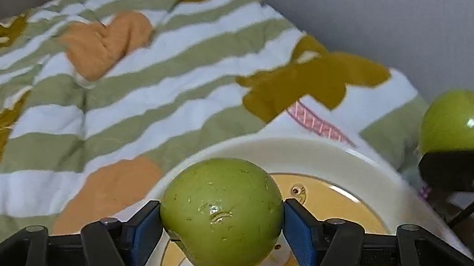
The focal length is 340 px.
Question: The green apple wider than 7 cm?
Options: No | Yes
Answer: No

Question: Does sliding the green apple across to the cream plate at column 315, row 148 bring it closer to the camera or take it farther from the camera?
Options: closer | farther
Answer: farther

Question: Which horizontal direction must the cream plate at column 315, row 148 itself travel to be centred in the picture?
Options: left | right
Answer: left

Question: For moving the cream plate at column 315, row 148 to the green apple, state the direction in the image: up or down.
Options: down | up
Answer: down

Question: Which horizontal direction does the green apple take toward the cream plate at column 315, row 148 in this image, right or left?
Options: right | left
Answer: right

